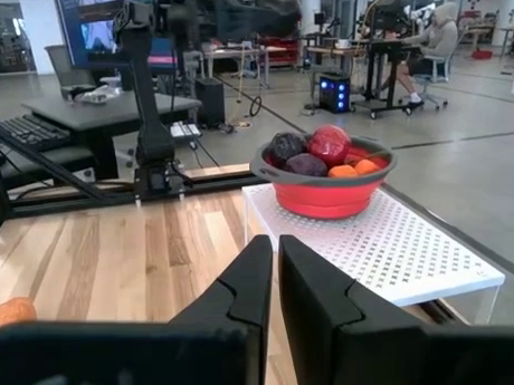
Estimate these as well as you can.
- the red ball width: 60 mm
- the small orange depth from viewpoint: 501 mm
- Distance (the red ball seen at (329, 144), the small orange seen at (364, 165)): 57 mm
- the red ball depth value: 513 mm
